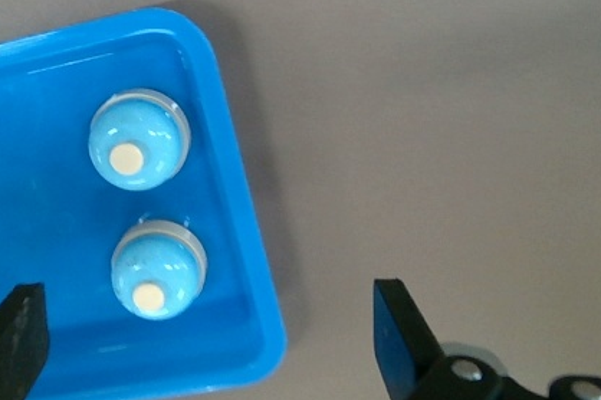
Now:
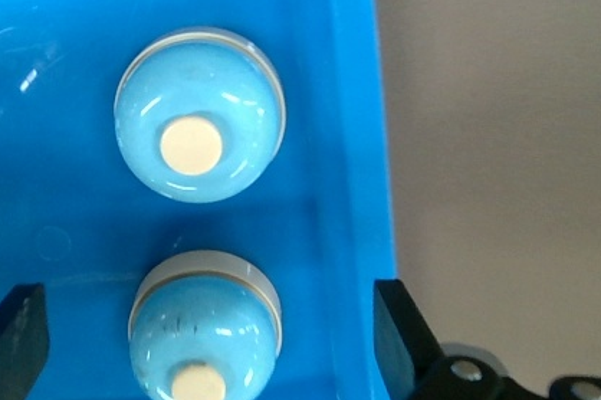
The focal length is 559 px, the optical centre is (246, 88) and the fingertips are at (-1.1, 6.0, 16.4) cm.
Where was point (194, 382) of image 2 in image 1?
[145, 292]
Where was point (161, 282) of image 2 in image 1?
[129, 240]
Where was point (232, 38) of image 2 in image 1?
[152, 95]
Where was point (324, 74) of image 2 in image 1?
[203, 112]
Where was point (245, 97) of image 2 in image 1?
[157, 129]
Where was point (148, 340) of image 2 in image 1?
[121, 273]
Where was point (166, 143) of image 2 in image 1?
[112, 158]
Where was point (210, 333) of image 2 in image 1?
[154, 266]
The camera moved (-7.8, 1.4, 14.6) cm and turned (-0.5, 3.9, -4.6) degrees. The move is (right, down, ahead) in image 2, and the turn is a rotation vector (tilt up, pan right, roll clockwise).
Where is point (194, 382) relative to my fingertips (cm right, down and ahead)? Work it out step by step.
Match in image 1: (145, 292)
Lens distortion: small
With the camera's turn undone = (145, 292) rotated by (0.5, -3.9, 4.6) degrees = (89, 279)
Shift in x = 89 - 194 = -105 px
Pixels from centre = 89 - 246 = -157 px
Depth = (focal length * move right - pixels from centre * move ahead) / shift = (559 * (-7.8) - (-157) * 14.6) / (-105) = (-4360.2 - (-2292.2)) / (-105) = -2068 / (-105) = 19.7 cm
Right of the camera = (x - centre x) * depth / focal length = (194 - 246) * 19.7 / 559 = -1.8 cm
Down from the camera = (y - centre y) * depth / focal length = (382 - 88) * 19.7 / 559 = 10.4 cm
From the fingertips = (right, down, depth) - fingertips = (-1.8, 10.4, 19.7) - (-1.1, 6.0, 16.4) = (-0.7, 4.4, 3.3) cm
Between the fingers? no
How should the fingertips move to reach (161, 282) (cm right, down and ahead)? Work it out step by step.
Match in image 1: (129, 240)
Lens distortion: small
With the camera's turn undone = (129, 240) rotated by (0.5, -3.9, 4.6) degrees = (77, 226)
Shift in x = 77 - 161 = -84 px
Pixels from centre = 77 - 246 = -169 px
Depth = (focal length * move right - pixels from centre * move ahead) / shift = (559 * (-7.8) - (-169) * 14.6) / (-84) = (-4360.2 - (-2467.4)) / (-84) = -1892.8 / (-84) = 22.5 cm
Right of the camera = (x - centre x) * depth / focal length = (161 - 246) * 22.5 / 559 = -3.4 cm
Down from the camera = (y - centre y) * depth / focal length = (282 - 88) * 22.5 / 559 = 7.8 cm
From the fingertips = (right, down, depth) - fingertips = (-3.4, 7.8, 22.5) - (-1.1, 6.0, 16.4) = (-2.3, 1.8, 6.1) cm
Between the fingers? no
